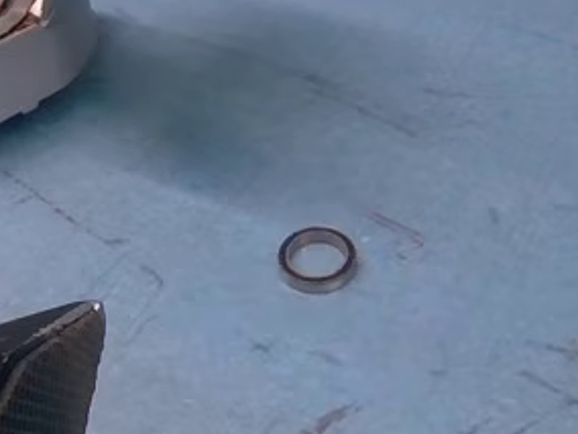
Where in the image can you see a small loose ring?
[314,259]

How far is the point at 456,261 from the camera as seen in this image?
20.8cm

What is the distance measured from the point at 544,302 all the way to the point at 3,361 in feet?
0.490

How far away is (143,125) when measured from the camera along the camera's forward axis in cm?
25.9

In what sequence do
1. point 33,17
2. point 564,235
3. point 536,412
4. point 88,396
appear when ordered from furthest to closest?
point 33,17 → point 564,235 → point 536,412 → point 88,396

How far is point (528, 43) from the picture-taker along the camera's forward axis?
0.273 m

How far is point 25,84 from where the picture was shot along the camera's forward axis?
253 millimetres

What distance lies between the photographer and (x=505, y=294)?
19.9cm

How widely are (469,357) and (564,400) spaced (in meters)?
0.023

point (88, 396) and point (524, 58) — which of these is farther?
point (524, 58)

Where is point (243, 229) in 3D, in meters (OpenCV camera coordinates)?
(-0.013, 0.004, 0.221)

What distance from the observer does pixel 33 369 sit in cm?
8.1

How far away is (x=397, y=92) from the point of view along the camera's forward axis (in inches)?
10.16

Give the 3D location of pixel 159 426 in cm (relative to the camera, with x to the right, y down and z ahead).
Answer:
(-2.9, 4.7, 17.9)

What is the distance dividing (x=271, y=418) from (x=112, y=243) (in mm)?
73

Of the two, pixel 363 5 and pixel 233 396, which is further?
pixel 363 5

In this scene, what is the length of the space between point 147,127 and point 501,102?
0.112 metres

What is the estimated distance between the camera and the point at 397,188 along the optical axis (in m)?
0.228
